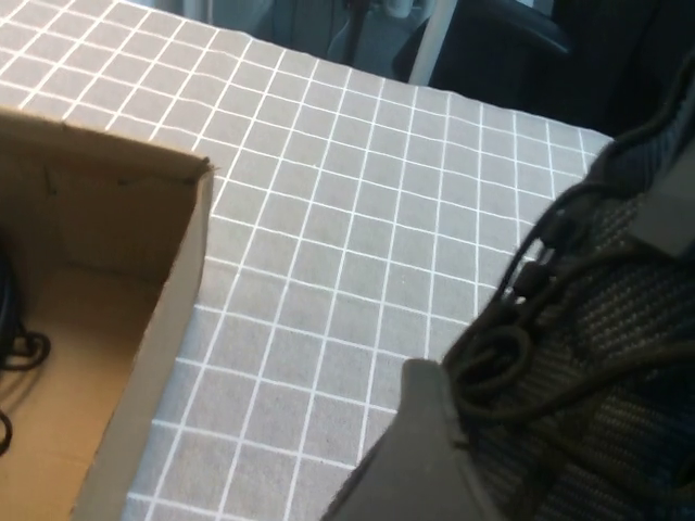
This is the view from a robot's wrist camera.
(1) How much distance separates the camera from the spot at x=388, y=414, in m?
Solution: 0.461 m
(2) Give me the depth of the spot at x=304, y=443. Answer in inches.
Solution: 17.1 in
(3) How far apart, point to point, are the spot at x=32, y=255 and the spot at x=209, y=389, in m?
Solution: 0.164 m
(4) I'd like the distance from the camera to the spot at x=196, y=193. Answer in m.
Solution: 0.423 m
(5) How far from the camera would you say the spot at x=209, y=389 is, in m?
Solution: 0.448 m
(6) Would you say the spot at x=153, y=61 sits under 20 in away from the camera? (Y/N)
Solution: N
